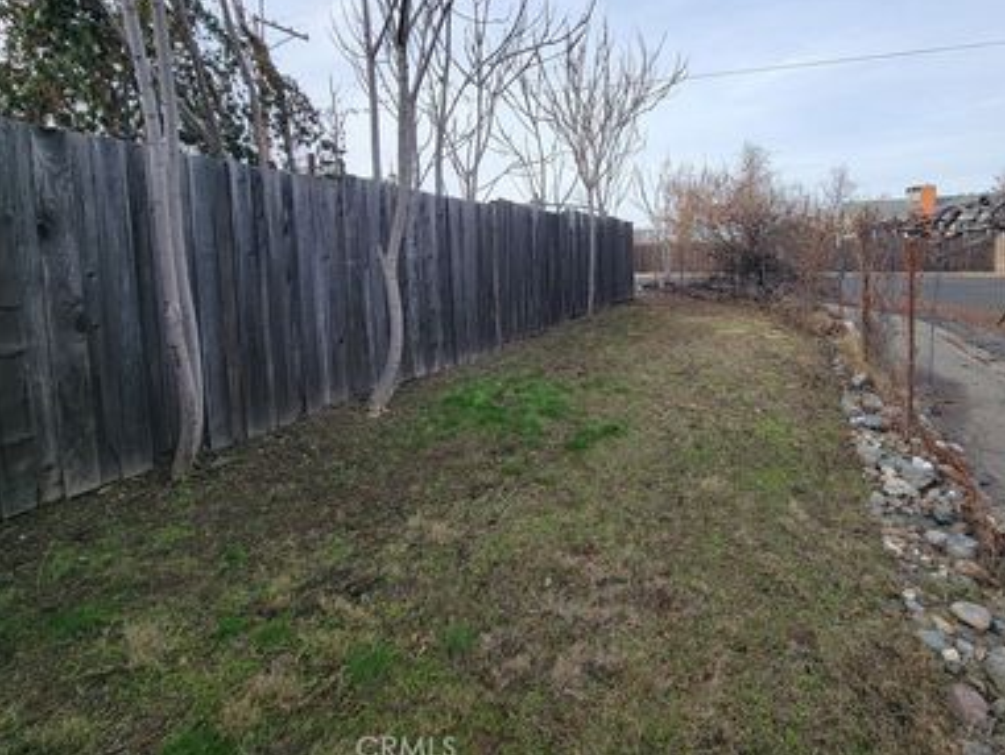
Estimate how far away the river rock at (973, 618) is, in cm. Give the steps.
Opposite edges: (951, 604), (991, 624)
True span: about 15.9 cm
Span in pixels = sqrt((991 - 951)^2 + (624 - 604)^2) = 45 px
Focal length: about 600 px
Depth = focal length * true span / span in pixels = 600 * 15.9 / 45 = 212.0 cm
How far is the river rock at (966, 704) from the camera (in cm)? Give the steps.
Opposite edges: (950, 686), (987, 722)
True span: about 14.3 cm
Span in pixels = sqrt((987 - 950)^2 + (722 - 686)^2) = 52 px
Depth = focal length * true span / span in pixels = 600 * 14.3 / 52 = 165.0 cm
